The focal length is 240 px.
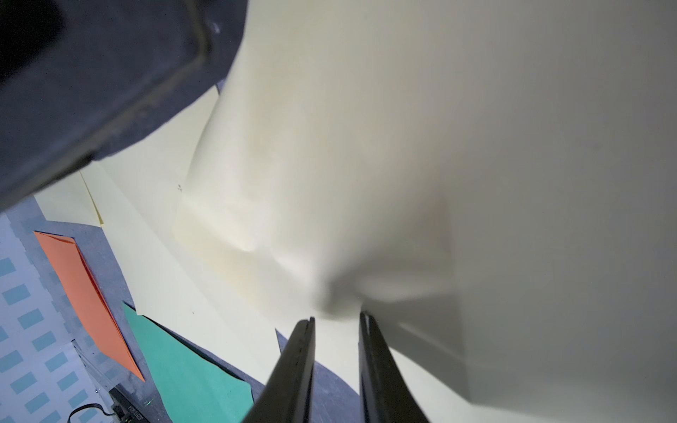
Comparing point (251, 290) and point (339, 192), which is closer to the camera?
point (339, 192)

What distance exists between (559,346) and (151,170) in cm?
19.2

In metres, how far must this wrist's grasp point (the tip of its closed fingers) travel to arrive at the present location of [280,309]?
0.040

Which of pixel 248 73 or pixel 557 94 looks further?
pixel 248 73

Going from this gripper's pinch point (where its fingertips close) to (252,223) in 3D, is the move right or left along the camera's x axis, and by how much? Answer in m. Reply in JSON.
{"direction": "left", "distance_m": 0.038}

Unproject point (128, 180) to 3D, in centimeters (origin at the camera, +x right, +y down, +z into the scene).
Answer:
(-13.5, -1.5, 15.6)

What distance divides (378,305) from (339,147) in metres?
0.058

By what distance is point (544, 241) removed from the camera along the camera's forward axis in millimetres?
61

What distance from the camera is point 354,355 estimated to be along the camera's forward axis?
0.108m

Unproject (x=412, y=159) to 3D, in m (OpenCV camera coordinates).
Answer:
(0.023, -0.012, 0.070)

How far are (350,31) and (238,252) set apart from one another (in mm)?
105

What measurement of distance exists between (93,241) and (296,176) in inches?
10.76

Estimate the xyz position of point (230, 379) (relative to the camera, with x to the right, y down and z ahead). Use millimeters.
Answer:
(-79, 125, 181)

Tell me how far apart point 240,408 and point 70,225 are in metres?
0.259

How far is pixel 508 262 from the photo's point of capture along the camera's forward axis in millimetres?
66

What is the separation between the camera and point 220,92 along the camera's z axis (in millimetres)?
95

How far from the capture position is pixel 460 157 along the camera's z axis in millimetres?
64

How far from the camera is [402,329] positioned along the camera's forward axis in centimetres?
9.1

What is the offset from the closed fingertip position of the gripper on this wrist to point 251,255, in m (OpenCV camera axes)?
(-0.042, -0.027, 0.025)

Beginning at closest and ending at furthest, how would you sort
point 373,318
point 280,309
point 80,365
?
point 373,318 < point 280,309 < point 80,365

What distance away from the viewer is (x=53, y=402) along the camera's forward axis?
0.560 m

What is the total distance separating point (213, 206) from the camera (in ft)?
0.397

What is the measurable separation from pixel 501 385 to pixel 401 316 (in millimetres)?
36

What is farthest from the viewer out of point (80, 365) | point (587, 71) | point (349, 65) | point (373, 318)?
point (80, 365)

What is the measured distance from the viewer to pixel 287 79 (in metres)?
0.079

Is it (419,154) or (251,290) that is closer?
(419,154)

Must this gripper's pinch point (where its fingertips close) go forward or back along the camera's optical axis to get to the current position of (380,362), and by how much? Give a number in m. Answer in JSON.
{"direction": "back", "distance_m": 0.022}
